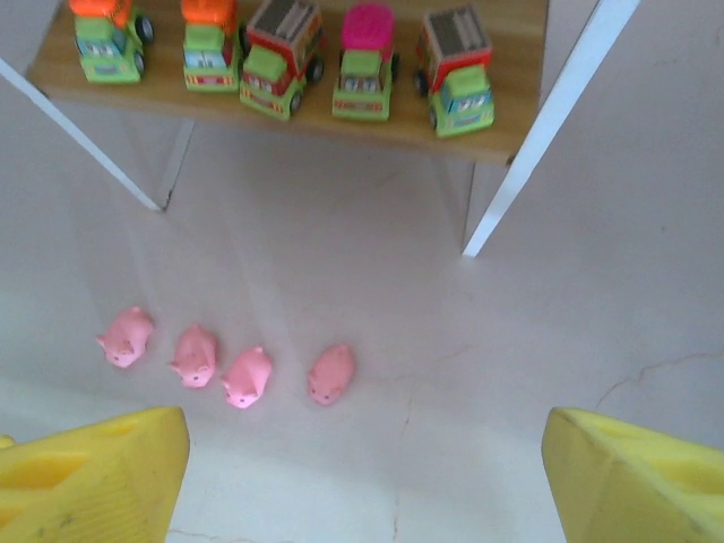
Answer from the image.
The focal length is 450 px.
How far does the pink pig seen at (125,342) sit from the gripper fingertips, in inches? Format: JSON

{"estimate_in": 12.5}

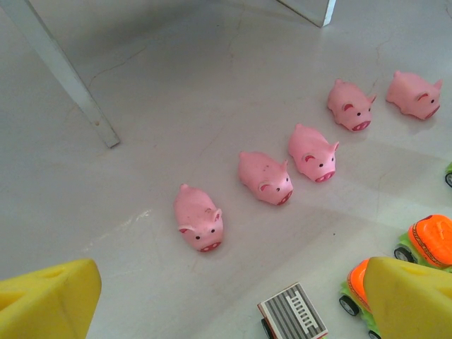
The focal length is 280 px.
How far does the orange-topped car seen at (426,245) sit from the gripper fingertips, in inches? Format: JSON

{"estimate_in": 5.7}

